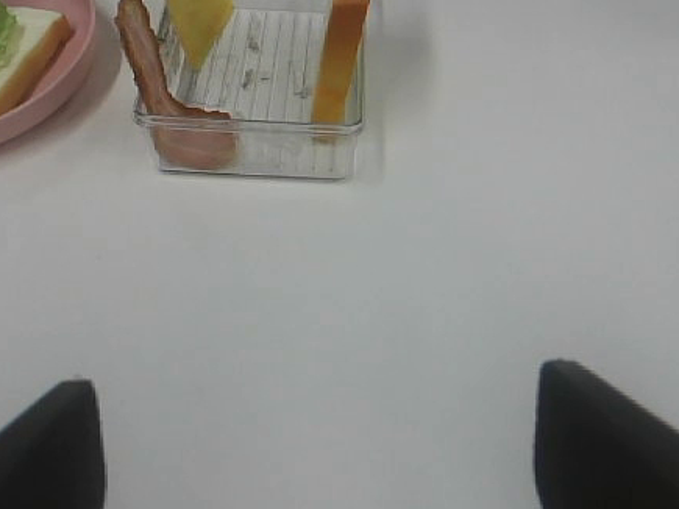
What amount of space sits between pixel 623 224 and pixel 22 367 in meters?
0.339

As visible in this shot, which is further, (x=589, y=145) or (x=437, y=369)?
(x=589, y=145)

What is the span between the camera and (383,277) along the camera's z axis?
0.432 metres

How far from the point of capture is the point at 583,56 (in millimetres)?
555

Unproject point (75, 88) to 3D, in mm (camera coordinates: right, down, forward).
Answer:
(-171, -108, 496)

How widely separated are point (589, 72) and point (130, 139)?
1.032 feet

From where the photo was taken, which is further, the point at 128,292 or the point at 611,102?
the point at 611,102

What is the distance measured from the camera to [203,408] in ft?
1.247

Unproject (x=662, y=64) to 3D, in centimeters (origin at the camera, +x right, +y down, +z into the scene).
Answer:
(22.4, -13.2, 55.1)

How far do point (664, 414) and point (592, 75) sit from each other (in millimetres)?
253

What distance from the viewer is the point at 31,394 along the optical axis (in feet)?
1.248

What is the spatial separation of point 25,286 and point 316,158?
0.178 meters

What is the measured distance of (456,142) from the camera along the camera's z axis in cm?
49.8

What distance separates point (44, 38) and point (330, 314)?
0.280 metres

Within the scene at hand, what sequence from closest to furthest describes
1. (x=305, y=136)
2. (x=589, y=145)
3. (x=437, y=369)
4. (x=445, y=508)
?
1. (x=445, y=508)
2. (x=437, y=369)
3. (x=305, y=136)
4. (x=589, y=145)

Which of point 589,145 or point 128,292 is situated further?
point 589,145

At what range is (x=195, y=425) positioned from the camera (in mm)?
374

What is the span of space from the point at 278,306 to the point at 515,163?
180 millimetres

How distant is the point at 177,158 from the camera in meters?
0.463

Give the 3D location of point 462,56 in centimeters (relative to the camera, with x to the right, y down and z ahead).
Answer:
(8.7, -13.9, 55.0)

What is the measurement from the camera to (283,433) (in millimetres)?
373

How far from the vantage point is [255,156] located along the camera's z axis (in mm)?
459

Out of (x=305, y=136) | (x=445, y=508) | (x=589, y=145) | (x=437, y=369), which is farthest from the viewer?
(x=589, y=145)
